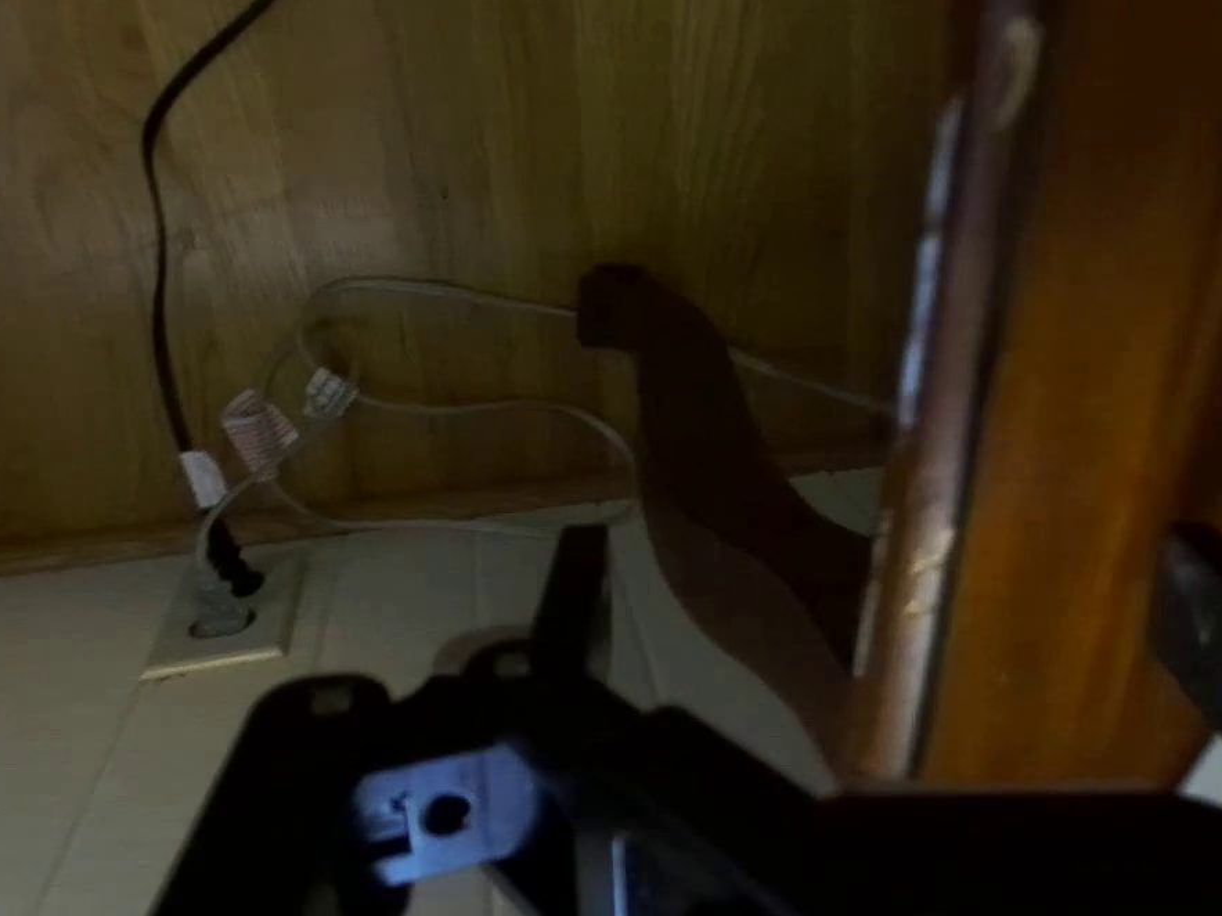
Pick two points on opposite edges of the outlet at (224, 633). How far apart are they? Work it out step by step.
Real size ≈ 4.7 cm
Edge pixels: (216, 579), (229, 664)
Size in the image = √((229 - 216)² + (664 - 579)²) = 86 px
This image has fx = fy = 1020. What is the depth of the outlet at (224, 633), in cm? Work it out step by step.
Depth = focal length × real size / size in the image = 1020 × 4.7 / 86 = 55.7 cm
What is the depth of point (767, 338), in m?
0.67
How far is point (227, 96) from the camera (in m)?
0.54
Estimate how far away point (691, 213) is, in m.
0.62
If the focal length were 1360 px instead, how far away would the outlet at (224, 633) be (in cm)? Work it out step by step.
Depth = focal length × real size / size in the image = 1360 × 4.7 / 86 = 74.3 cm
